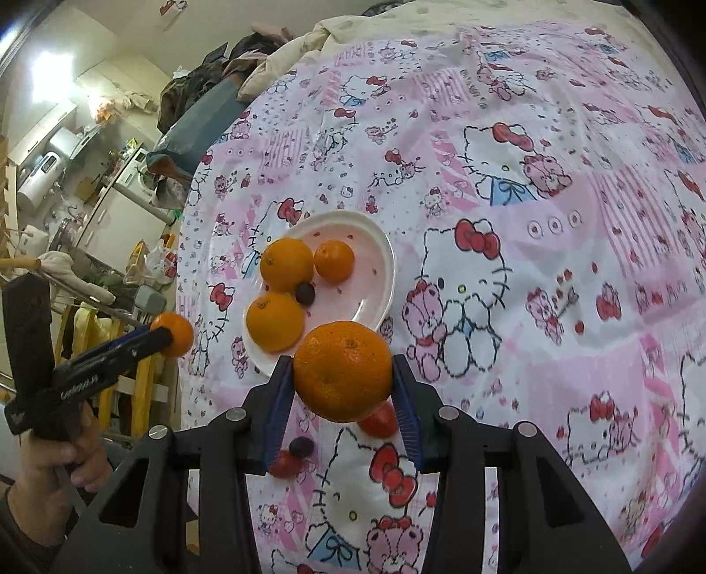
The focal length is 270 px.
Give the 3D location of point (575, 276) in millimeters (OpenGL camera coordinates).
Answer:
(191, 15, -162)

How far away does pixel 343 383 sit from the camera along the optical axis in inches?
3.89

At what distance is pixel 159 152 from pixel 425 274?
54.8 centimetres

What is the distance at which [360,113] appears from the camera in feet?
1.267

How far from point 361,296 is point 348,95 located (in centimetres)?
40.9

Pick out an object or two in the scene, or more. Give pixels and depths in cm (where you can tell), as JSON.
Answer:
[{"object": "dark grape", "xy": [302, 445], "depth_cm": 22.3}, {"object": "tomato", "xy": [377, 419]}]

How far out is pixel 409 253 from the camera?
256 millimetres

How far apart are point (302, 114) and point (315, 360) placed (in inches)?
21.97

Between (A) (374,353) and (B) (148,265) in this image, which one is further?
(B) (148,265)

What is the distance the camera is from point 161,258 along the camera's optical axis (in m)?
1.691

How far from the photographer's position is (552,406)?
13.7 cm

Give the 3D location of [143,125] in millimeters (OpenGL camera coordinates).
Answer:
(-2087, 1771, -1854)

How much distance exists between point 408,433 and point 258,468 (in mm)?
48

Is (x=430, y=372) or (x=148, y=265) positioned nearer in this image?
(x=430, y=372)

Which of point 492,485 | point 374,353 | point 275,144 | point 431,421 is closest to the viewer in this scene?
point 431,421

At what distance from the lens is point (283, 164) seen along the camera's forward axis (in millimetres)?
439

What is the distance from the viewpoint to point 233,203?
1.470 feet

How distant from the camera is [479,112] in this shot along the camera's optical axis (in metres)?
0.267
